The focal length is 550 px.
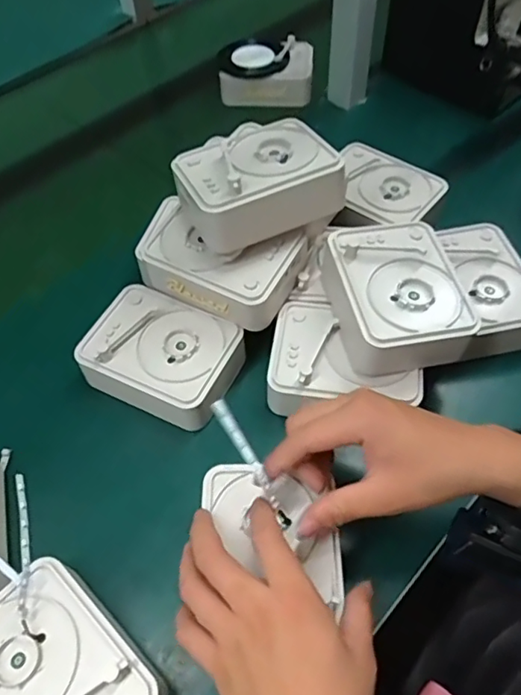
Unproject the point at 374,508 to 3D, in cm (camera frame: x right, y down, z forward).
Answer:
(7.2, 10.2, 34.8)

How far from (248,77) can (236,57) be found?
0.040 meters

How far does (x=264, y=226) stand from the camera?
445 mm

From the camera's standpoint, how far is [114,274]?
2.196 ft

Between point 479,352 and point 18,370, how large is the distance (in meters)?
0.526

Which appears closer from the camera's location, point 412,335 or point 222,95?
point 412,335

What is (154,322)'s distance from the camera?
489 mm

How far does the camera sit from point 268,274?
460 mm

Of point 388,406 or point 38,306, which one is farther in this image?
point 38,306

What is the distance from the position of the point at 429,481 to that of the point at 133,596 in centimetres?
23.9

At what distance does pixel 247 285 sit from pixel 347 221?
16.6 centimetres

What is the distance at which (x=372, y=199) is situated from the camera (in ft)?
1.878

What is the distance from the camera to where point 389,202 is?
0.570 m

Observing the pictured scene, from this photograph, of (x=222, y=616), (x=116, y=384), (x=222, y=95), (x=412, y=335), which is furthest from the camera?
(x=222, y=95)

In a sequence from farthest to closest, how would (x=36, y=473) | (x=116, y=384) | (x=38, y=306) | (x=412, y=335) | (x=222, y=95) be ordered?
(x=222, y=95), (x=38, y=306), (x=36, y=473), (x=116, y=384), (x=412, y=335)

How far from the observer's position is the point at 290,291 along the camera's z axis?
1.637 feet

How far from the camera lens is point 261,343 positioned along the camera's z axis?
508 mm

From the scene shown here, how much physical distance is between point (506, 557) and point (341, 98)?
0.589 metres

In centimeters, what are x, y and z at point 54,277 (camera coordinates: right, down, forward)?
(-25.0, -8.5, 66.8)

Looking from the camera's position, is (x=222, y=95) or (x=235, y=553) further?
(x=222, y=95)

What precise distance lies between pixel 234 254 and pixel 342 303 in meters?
0.101

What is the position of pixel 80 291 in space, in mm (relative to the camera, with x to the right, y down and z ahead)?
(-220, -69, 673)

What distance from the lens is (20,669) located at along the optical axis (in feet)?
1.113
